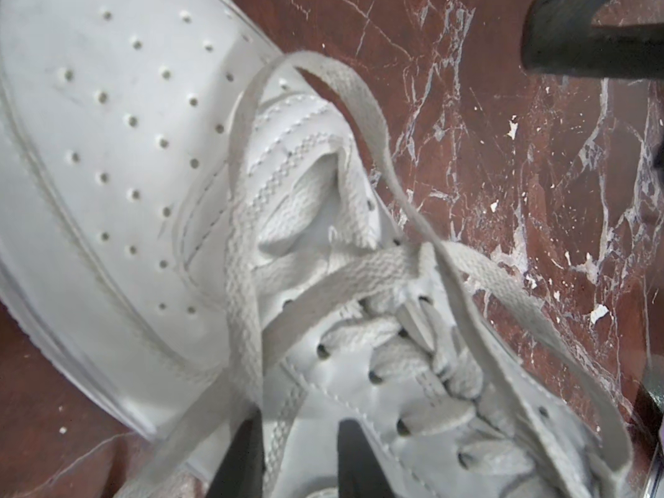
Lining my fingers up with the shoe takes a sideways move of 2.2 centimeters left.
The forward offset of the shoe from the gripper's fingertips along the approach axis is 1.7 centimeters.
